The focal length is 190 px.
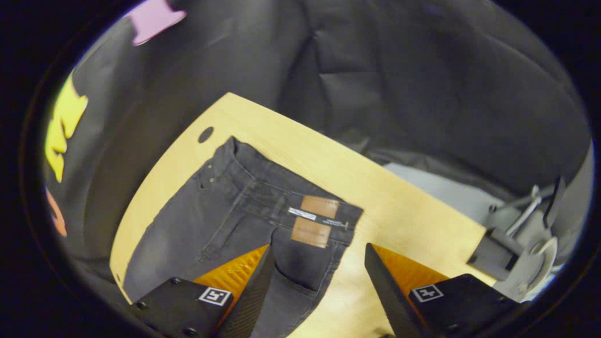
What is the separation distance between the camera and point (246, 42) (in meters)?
0.46

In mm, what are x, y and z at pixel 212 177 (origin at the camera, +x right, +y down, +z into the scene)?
(-155, 15, 298)

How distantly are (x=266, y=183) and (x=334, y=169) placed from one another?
9.7 centimetres

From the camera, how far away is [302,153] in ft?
0.89

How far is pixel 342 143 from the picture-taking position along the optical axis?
1010mm

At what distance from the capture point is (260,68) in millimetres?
549

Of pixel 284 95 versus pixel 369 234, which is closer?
pixel 369 234

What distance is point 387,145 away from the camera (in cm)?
88.5

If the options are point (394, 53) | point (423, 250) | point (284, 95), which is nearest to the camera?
point (423, 250)

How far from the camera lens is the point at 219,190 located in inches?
10.81

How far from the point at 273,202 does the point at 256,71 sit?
1.803 ft

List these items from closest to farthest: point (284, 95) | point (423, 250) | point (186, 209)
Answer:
1. point (423, 250)
2. point (186, 209)
3. point (284, 95)

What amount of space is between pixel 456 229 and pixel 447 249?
29mm

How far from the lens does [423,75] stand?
1.575ft

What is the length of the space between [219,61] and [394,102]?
0.69 meters

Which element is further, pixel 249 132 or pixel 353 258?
pixel 249 132

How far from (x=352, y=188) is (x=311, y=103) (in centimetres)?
71.9

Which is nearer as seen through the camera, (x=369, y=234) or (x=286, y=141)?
(x=369, y=234)

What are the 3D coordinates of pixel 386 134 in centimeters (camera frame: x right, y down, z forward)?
(42.3, -19.8, 83.2)

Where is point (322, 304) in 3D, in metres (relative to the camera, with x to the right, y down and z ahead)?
(0.020, 0.166, 0.149)

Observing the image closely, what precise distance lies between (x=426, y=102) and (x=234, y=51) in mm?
736

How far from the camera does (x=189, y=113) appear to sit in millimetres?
517

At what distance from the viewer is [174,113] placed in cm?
47.4
